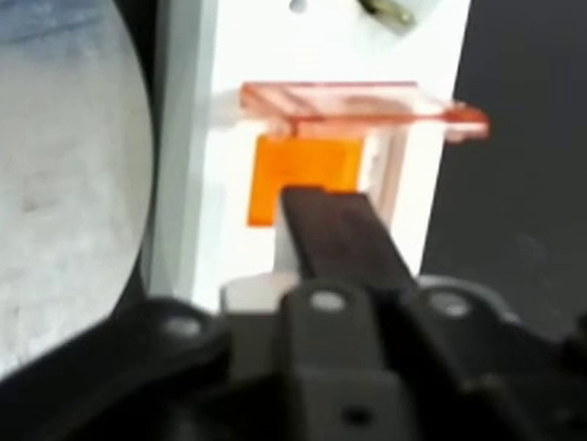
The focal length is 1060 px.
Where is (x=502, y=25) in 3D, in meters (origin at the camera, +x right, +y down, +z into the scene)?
(0.045, -0.043, 0.239)

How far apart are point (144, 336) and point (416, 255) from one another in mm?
103

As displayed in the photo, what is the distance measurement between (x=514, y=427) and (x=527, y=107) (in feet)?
0.515

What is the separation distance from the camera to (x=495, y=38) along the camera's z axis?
0.789 feet

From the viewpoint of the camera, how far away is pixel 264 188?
20.2 centimetres

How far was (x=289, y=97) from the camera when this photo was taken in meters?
0.191

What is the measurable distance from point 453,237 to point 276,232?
103 millimetres

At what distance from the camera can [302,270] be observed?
148 millimetres

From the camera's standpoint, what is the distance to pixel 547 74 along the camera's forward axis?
248mm

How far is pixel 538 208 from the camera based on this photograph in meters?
0.264

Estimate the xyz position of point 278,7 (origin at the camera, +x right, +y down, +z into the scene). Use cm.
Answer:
(-0.3, -3.8, 18.9)

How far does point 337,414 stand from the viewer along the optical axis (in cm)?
10.2

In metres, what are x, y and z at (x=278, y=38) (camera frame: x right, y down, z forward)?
(-0.003, -0.033, 0.191)

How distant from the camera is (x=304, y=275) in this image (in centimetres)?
14.5

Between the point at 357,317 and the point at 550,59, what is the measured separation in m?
0.136

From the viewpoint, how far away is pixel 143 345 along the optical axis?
0.382 feet

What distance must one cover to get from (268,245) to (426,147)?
35 mm
